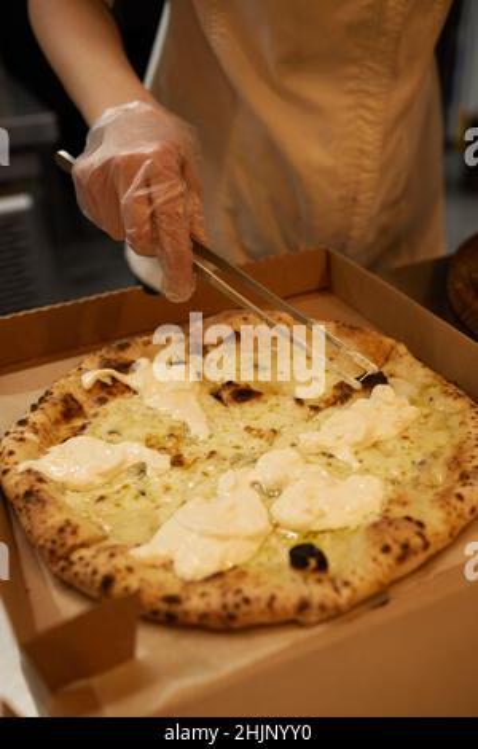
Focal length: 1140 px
[request] When you look at this photo, can you tell me which of the two, the transparent latex glove or the spot at (235, 243), is positioned farther away from the camera that took it?
[reply] the spot at (235, 243)
[request] Estimate the distance between the camera and the melted cheese at (94, 461). I need it in cm.
[reply] about 75.1cm
[request] What is the Euclidean distance between the metal tongs at (260, 290) and the transparent latex glove at (144, 187), in cm?
[reply] about 11.0cm
[request] I need to know which is nearer the camera, the spot at (238, 531) or the metal tongs.
[reply] the spot at (238, 531)
[request] Between the melted cheese at (94, 461) and the spot at (214, 153), what's the distance, in cm?
[reply] about 37.3cm
[request] From the camera, how far is the spot at (214, 153), in cm?
[reply] about 101.4cm
[request] What's the range from the camera to the spot at (372, 2), in cm?
[reply] about 88.7cm
